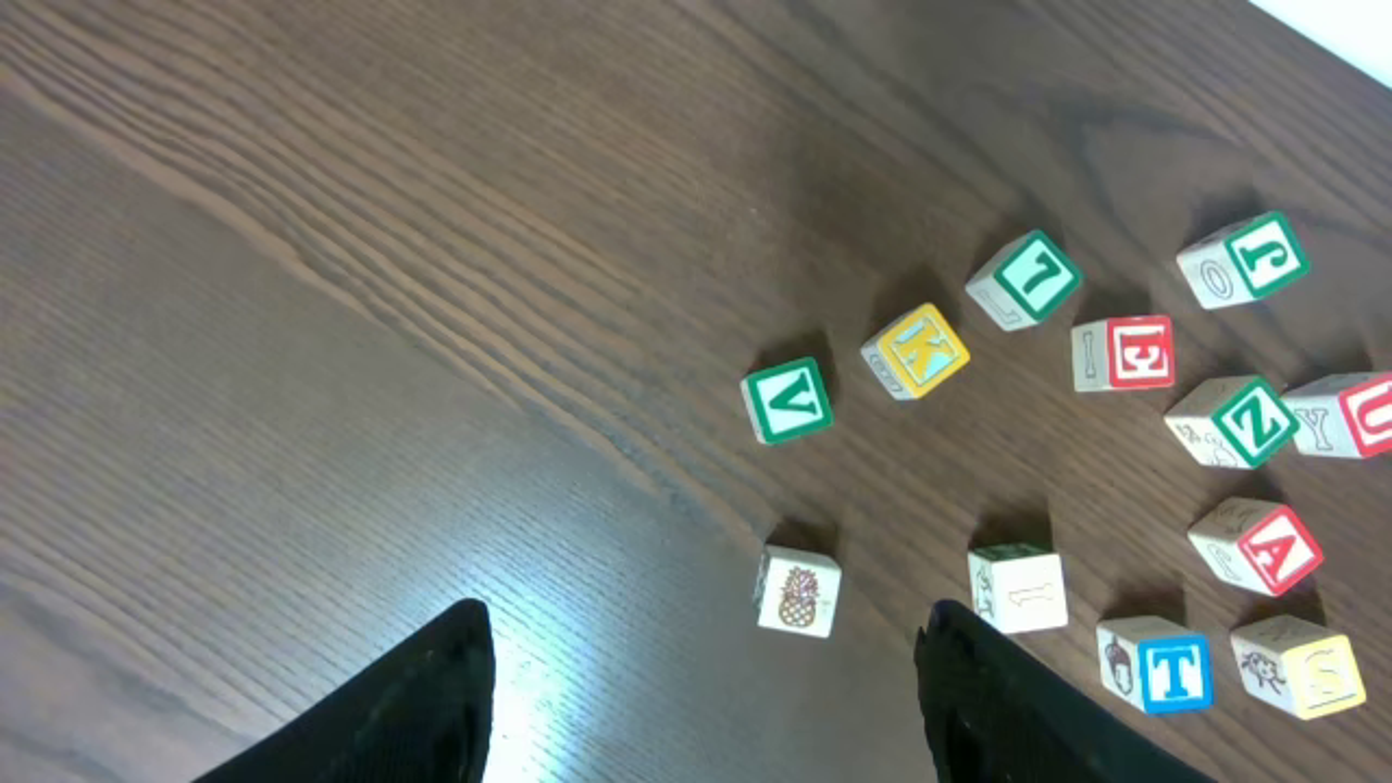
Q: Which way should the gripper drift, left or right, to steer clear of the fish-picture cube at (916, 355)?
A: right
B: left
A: B: left
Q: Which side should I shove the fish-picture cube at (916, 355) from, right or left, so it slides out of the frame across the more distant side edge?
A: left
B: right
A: B: right
